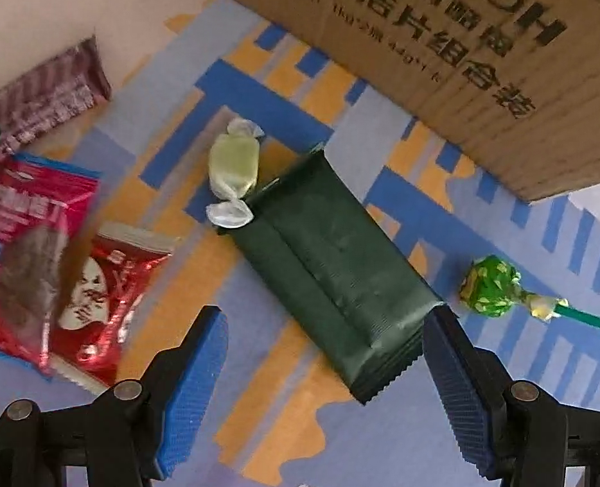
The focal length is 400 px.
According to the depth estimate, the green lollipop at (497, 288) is 14.1 cm from the camera.
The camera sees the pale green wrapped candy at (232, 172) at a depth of 13.9 cm.
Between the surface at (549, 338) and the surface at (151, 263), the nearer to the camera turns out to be the surface at (151, 263).
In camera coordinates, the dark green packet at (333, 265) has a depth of 14.4 cm.
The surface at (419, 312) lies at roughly 14.9 cm from the camera.
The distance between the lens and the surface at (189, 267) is 14.6 cm.
